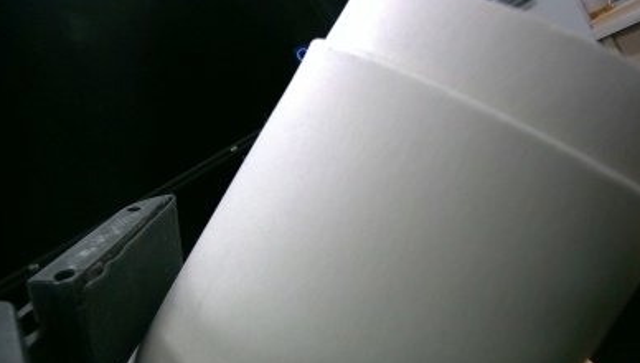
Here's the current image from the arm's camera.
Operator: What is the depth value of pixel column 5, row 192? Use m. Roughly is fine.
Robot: approx. 1.05 m
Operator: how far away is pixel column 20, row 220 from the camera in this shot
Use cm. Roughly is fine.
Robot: approx. 107 cm
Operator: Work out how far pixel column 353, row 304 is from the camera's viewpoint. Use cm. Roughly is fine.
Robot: approx. 5 cm
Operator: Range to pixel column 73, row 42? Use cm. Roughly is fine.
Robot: approx. 116 cm
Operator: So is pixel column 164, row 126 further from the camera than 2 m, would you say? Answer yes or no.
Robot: no
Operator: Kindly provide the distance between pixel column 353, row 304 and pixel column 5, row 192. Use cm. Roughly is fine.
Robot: approx. 137 cm
